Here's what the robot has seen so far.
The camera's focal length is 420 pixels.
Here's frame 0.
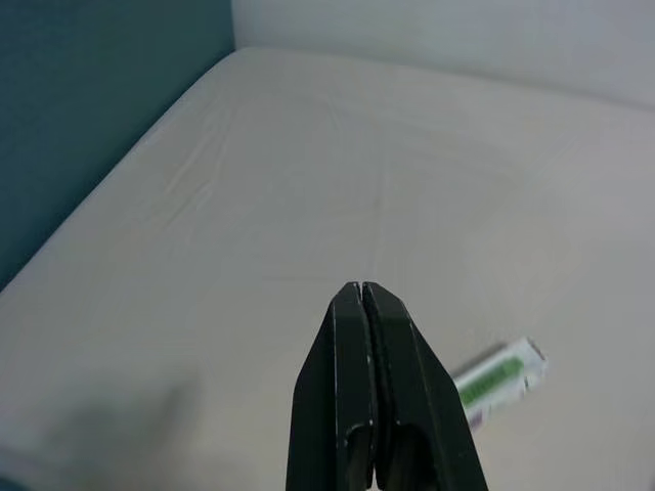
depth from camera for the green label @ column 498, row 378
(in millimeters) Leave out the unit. 384
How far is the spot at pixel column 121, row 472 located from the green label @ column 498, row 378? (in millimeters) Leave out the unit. 350
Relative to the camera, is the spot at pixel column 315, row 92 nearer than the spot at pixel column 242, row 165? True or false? false
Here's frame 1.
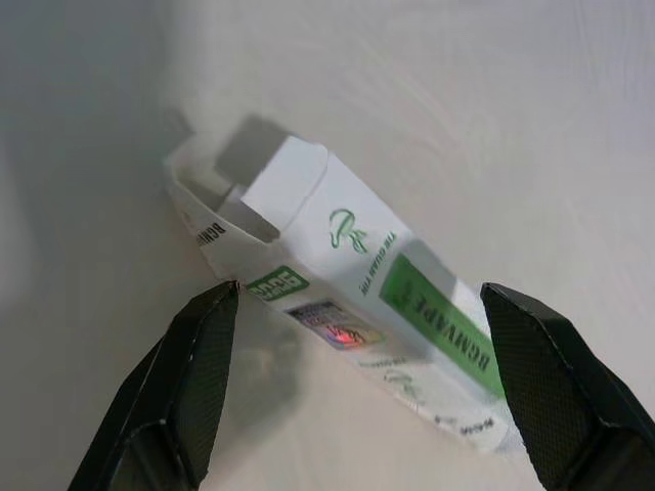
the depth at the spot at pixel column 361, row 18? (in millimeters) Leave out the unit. 155
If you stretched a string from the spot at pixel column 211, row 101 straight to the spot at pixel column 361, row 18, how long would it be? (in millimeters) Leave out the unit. 72
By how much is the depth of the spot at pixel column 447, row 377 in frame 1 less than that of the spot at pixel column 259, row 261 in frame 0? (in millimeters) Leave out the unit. 389
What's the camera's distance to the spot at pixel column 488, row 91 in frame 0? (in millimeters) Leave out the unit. 816
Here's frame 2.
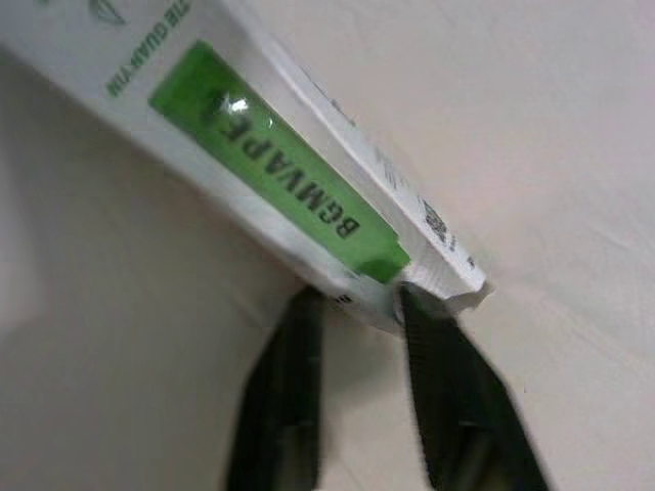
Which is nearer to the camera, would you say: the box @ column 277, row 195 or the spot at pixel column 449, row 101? box @ column 277, row 195
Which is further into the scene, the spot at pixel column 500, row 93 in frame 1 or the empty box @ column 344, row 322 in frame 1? spot at pixel column 500, row 93 in frame 1
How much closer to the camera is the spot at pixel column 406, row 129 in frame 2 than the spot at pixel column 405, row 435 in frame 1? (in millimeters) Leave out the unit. 28
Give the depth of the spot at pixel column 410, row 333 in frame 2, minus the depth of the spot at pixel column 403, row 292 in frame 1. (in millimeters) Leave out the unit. -23
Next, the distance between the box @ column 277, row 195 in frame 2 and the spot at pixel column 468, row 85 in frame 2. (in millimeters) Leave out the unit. 74
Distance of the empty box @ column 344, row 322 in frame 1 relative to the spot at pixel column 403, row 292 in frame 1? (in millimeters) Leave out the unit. 18
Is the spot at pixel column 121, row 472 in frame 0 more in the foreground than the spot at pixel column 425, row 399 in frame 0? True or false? false
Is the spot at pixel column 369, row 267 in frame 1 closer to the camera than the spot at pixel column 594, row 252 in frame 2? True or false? true
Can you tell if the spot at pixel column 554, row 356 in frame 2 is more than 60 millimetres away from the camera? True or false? true
